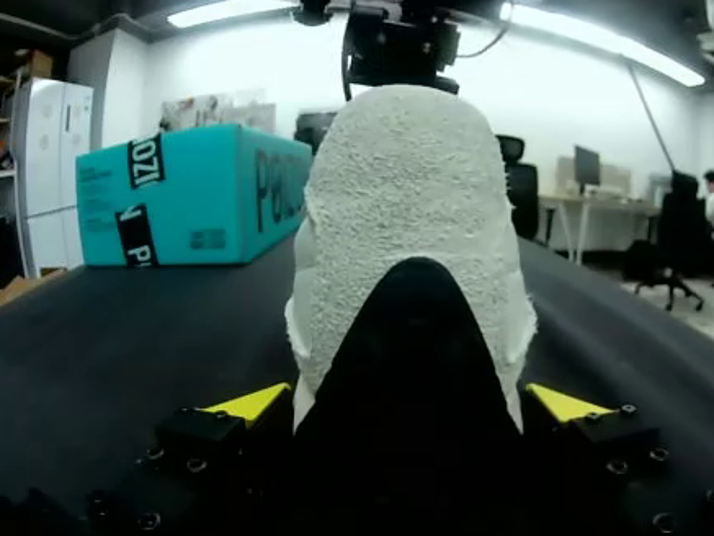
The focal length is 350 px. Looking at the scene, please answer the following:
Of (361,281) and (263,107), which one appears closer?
(361,281)

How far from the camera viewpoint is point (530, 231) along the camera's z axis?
6.110ft

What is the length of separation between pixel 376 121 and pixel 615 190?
149.35 inches

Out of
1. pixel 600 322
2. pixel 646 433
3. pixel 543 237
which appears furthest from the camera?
pixel 543 237

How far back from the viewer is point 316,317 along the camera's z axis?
9.4 centimetres

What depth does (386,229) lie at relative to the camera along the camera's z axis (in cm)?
9.1

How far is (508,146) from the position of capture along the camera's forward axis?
1760 mm

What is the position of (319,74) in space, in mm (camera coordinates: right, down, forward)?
(-402, -1762, 2806)

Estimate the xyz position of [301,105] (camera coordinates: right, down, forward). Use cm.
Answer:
(-54.9, -147.1, 288.7)

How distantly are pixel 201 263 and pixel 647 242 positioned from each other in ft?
11.19

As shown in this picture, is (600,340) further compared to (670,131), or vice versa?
(670,131)

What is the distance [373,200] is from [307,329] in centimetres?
4.0

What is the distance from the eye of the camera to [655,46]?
6.467 ft

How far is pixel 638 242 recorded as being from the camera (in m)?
2.40

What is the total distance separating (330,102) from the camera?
9.406 feet

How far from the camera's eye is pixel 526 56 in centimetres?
262.0

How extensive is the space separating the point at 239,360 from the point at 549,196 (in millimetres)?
2850

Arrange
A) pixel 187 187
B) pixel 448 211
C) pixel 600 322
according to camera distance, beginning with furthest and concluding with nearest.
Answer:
pixel 187 187 → pixel 600 322 → pixel 448 211

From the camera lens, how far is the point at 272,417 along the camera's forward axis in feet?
0.31

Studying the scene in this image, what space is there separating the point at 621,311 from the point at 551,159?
10.855 ft

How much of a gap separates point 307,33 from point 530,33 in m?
2.19

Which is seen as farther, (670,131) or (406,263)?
(670,131)

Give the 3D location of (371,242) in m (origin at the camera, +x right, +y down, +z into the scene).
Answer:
(0.004, -0.007, 0.091)
